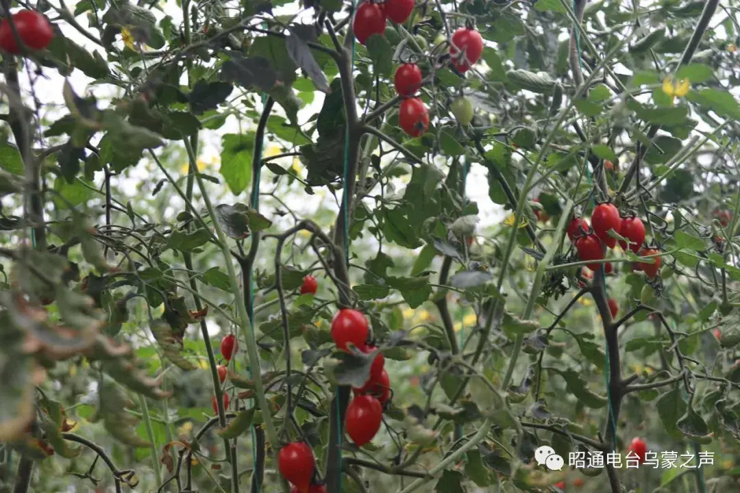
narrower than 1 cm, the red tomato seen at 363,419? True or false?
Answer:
False.
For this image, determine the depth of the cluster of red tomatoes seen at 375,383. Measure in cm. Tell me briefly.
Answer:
Its depth is about 78.1 cm.
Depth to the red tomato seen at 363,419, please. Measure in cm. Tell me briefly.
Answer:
Looks like 75.6 cm.
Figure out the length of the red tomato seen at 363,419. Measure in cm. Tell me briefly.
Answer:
I make the red tomato seen at 363,419 about 3.5 cm.
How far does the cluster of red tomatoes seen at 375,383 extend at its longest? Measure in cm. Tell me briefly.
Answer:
Looks like 9.0 cm.
